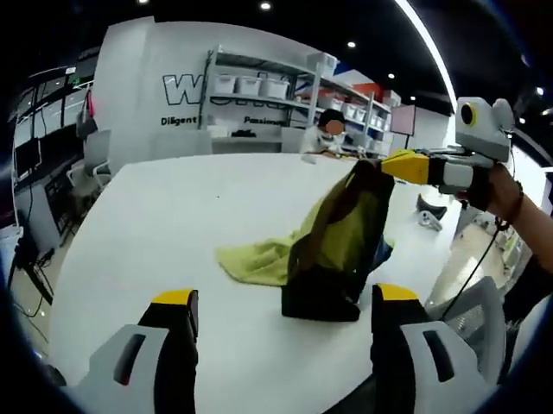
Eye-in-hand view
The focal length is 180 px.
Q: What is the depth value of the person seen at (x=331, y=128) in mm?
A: roughly 1597 mm
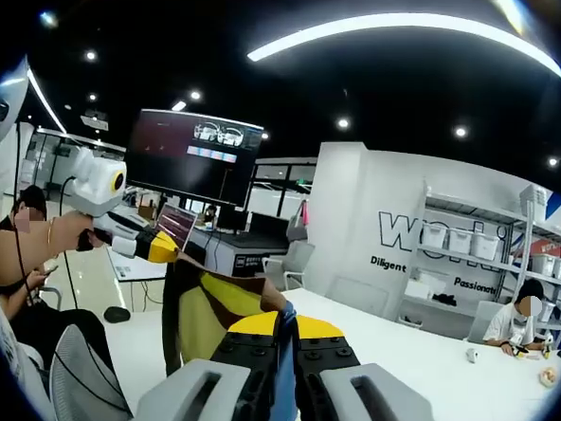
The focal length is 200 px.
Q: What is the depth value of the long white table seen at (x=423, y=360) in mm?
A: roughly 472 mm
